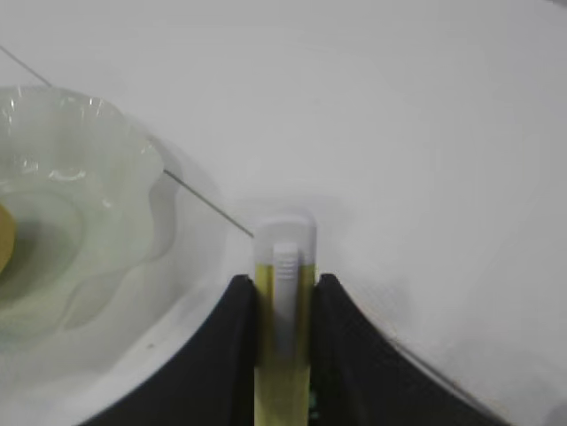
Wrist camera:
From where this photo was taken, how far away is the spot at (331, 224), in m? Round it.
0.36 m
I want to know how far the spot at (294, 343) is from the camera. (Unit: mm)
114 mm
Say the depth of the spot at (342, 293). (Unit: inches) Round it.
4 in
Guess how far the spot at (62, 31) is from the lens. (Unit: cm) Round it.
50 cm
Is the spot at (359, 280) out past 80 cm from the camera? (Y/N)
N
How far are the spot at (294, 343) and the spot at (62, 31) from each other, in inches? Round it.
20 in
